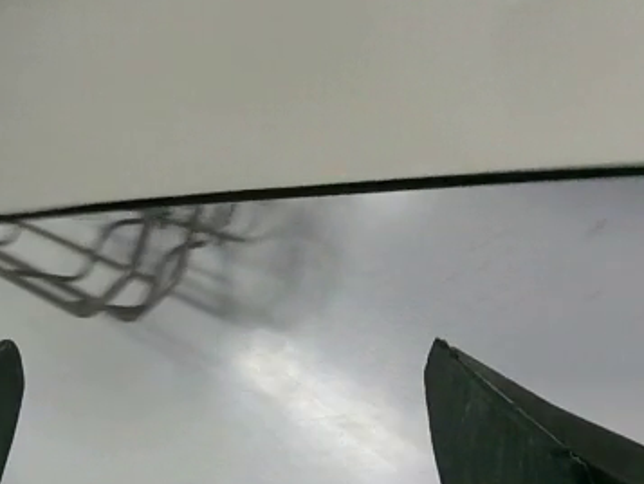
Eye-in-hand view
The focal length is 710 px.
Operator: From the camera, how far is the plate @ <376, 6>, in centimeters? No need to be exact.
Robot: 17 cm.
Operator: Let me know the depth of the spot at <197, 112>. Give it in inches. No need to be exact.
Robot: 7 in.
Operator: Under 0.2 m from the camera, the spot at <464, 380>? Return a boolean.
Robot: True
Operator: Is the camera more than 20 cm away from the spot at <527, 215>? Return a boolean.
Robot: True
